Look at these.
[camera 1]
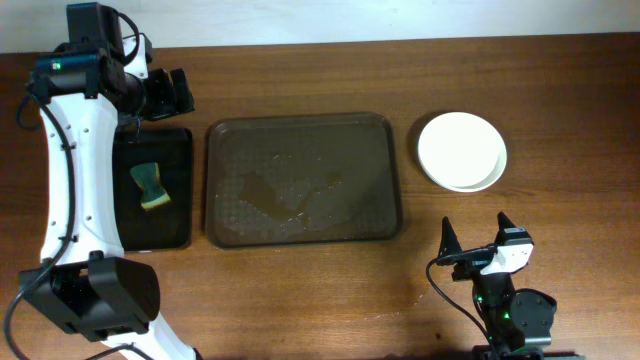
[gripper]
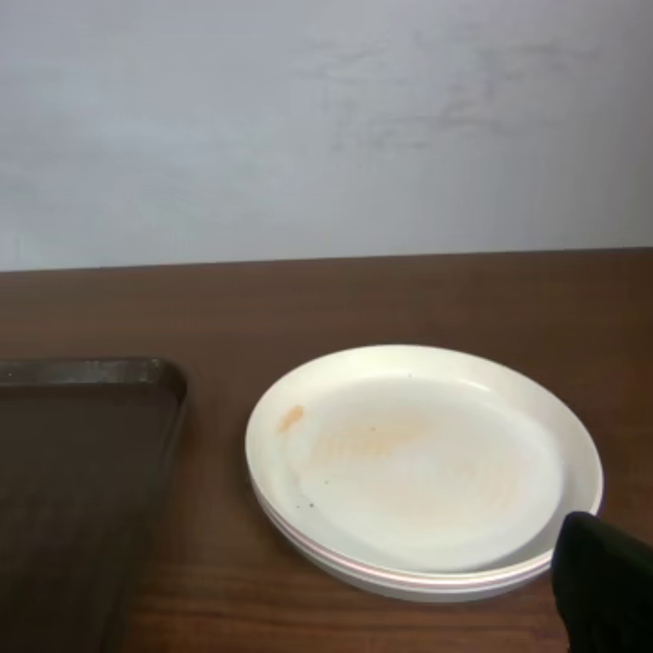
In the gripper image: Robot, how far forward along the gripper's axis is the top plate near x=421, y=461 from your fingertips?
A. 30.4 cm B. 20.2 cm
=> B.
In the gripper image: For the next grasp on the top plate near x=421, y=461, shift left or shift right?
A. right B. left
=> A.
